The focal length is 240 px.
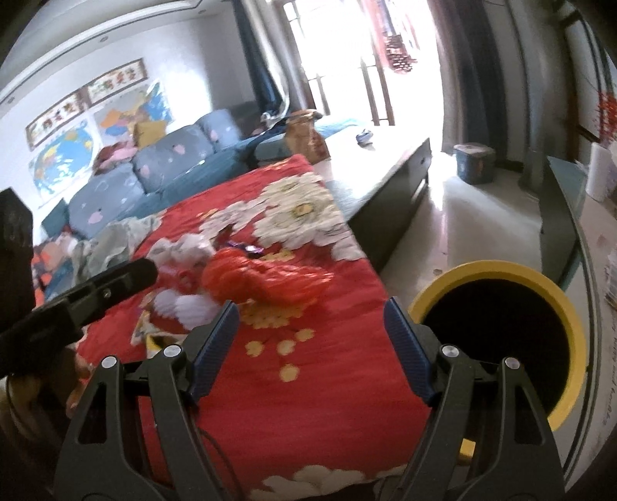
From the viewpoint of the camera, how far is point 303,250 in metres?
0.322

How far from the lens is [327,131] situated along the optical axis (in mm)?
1704

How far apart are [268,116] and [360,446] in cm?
285.0

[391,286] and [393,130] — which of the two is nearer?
[391,286]

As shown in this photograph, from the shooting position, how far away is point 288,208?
417mm

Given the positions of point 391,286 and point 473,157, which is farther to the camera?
point 473,157

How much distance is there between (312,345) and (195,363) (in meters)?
0.147

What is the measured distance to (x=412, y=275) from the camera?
0.960 metres

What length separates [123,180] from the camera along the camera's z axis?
188.4 cm

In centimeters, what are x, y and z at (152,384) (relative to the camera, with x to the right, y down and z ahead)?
(-4.8, 4.3, 5.2)

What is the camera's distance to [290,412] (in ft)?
0.498

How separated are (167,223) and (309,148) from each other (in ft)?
2.405

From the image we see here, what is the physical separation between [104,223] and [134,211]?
1.552ft

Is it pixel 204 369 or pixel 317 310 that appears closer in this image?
pixel 204 369

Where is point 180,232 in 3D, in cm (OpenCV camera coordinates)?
(-30.7, -3.1, 51.3)

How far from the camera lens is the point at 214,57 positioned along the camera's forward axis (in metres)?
2.420

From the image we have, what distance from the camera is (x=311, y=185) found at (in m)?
0.477
